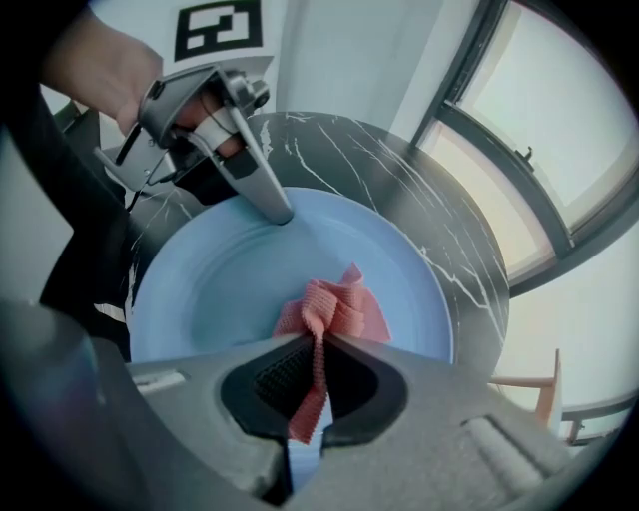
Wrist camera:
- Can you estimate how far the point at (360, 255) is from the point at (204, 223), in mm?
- Roughly 146 millimetres in a straight line.
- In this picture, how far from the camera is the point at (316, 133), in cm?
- It's roughly 30.2 centimetres from the lens.
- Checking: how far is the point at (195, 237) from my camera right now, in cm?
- The camera is 10.6 centimetres from the point at (195, 237).
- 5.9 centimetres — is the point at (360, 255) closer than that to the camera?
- No.
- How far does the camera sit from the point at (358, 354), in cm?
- Roughly 7.0 centimetres.
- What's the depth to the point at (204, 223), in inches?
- 4.3 inches.
